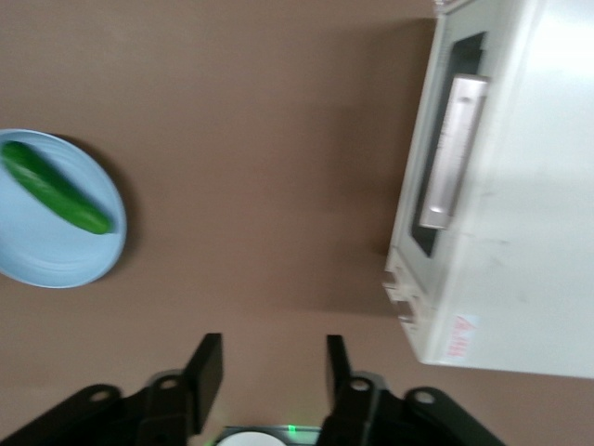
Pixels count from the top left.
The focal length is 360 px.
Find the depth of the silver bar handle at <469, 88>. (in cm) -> Somewhere near 28.9 centimeters.
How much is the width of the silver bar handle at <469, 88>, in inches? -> Something like 1.0 inches.
